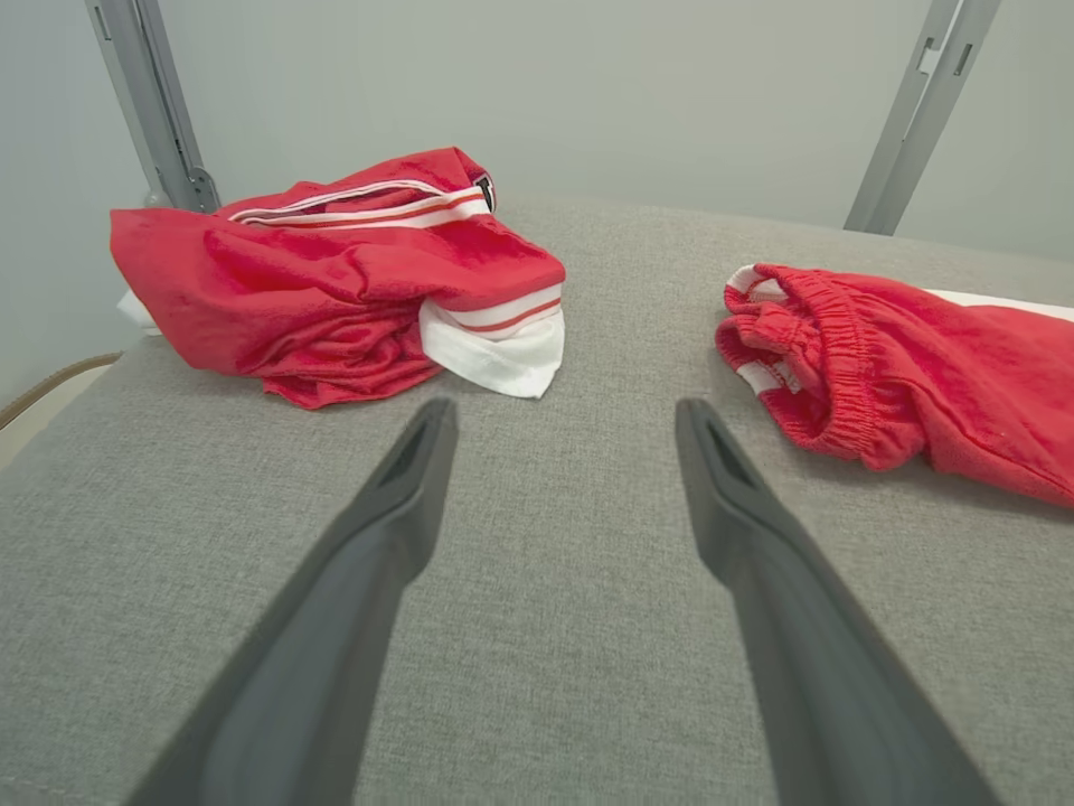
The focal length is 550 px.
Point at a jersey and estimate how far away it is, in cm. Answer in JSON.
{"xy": [336, 280], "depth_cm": 25.8}
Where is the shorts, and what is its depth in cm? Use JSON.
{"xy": [953, 393], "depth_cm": 23.0}
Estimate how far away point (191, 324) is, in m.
0.237
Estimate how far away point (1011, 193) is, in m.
0.720
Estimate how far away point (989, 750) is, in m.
0.174
